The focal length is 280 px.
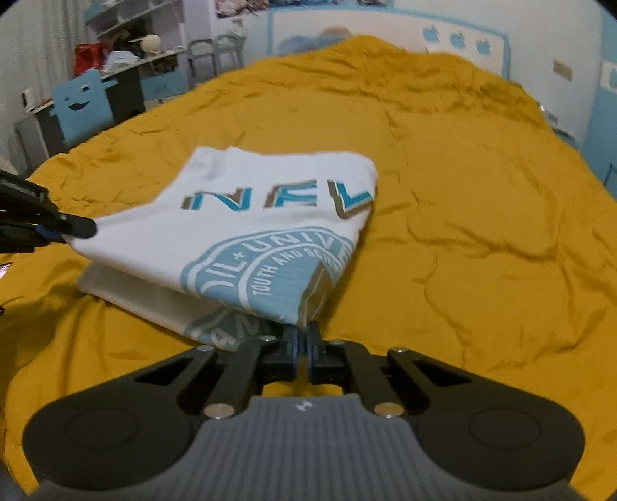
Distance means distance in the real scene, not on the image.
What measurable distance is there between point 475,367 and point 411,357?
5.15 inches

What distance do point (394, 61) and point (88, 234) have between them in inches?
54.86

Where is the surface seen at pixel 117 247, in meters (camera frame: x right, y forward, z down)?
(-0.130, 0.170, -0.009)

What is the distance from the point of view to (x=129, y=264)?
16.4cm

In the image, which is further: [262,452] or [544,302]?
[544,302]

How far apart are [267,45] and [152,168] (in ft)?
5.816

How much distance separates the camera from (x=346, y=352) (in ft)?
0.307

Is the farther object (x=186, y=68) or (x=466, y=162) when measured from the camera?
(x=186, y=68)

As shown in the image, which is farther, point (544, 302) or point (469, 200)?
point (469, 200)

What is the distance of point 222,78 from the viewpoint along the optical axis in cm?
90.6

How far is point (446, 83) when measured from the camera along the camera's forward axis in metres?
0.936

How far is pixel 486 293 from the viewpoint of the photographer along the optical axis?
227mm

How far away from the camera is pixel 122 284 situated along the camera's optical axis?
201 millimetres

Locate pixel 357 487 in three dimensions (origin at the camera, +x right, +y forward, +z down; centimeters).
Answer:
(0.9, 3.6, 3.8)

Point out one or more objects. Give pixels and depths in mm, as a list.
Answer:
- yellow bed cover [463, 216]: 318 mm

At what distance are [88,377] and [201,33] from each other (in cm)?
238.3

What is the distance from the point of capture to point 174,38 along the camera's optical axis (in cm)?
154.3

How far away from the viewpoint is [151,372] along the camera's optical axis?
0.240 feet
